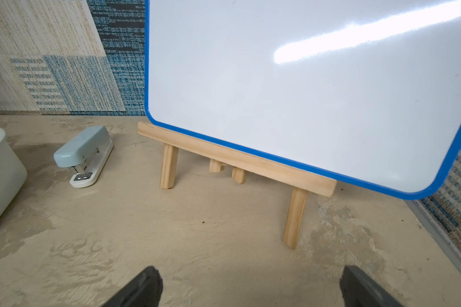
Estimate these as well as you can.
Query: Should the end effector go left or right so it's aligned with the light blue stapler seen at (82, 155)? Return JSON.
Result: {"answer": "left"}
Query: Would the light blue stapler seen at (82, 155) remain out ahead of the end effector after it moves 280 mm forward? Return JSON.
Result: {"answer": false}
